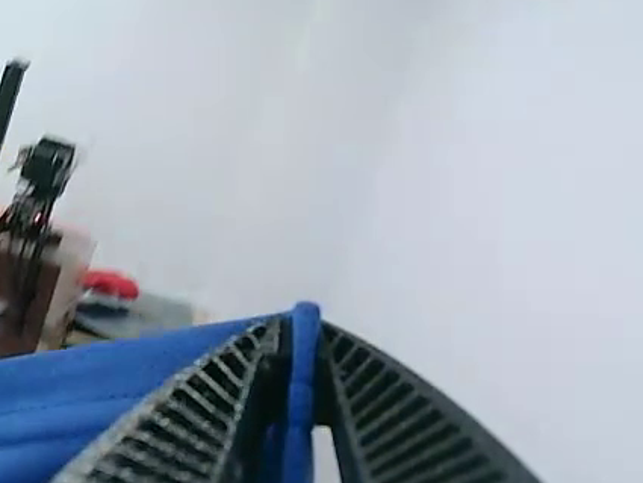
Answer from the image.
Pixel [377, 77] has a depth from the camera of 1.28 meters.
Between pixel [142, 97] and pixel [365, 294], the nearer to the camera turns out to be pixel [365, 294].
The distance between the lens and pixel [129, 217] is 1.68 meters.
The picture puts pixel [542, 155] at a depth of 0.85 meters.
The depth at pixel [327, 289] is 1.26 meters.
